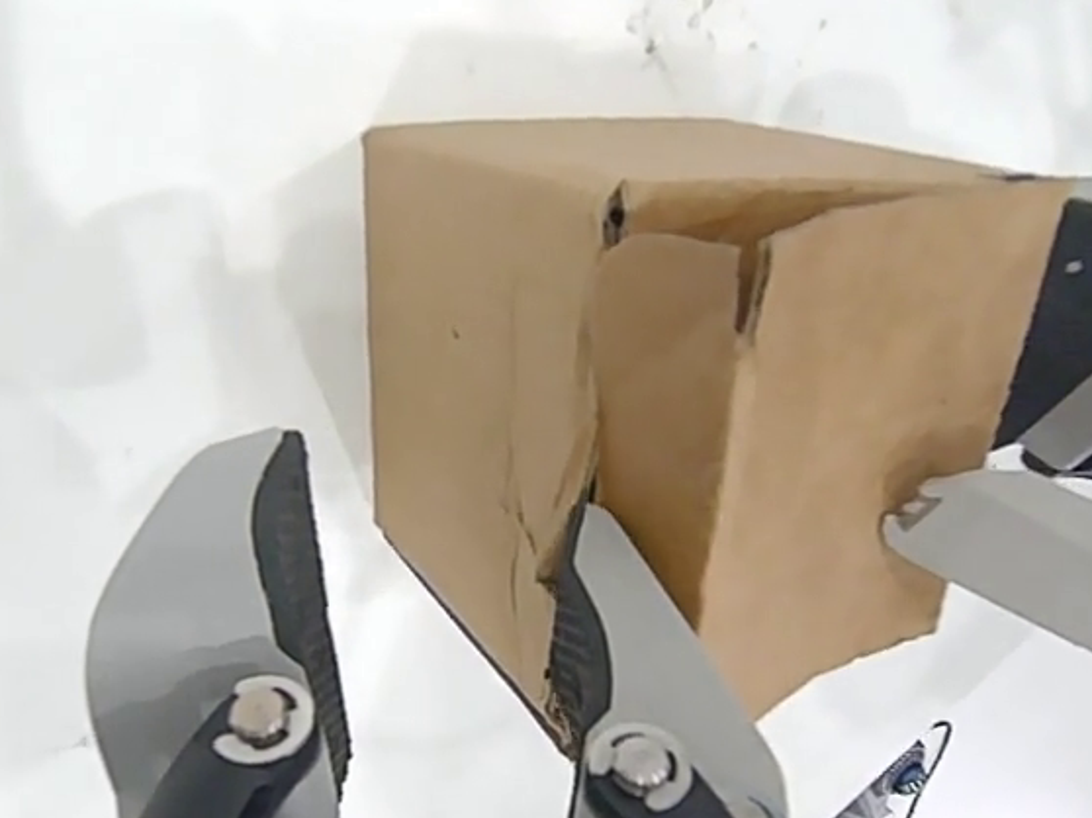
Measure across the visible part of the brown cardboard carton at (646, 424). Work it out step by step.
Actual size ~ 10.7 cm
Opposite edges: (374, 432), (996, 416)
Apparent size = sqrt((996 - 374)**2 + (432 - 416)**2) = 622 px
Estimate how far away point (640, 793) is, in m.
0.086
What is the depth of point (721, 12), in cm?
18.2
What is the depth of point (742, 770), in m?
0.092
